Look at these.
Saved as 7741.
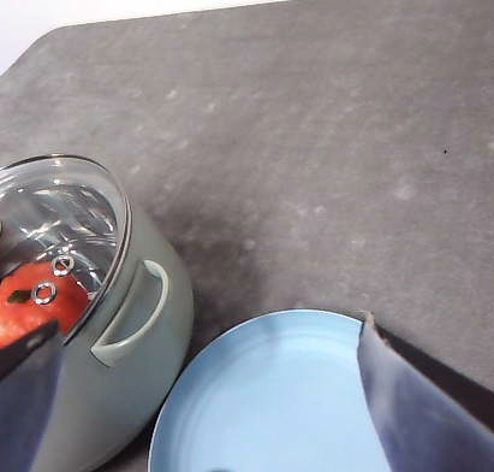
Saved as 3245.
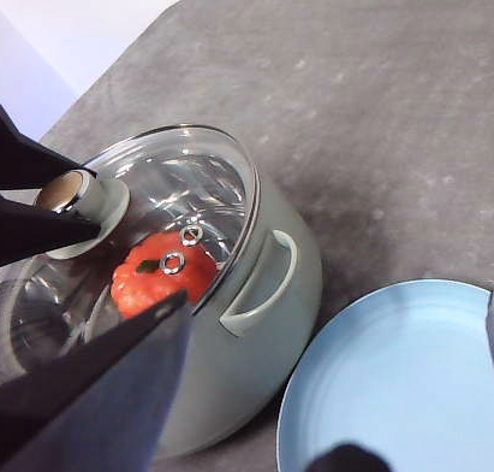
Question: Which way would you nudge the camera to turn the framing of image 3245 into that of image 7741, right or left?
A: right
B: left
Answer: A

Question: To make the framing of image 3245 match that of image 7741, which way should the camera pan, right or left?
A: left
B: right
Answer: B

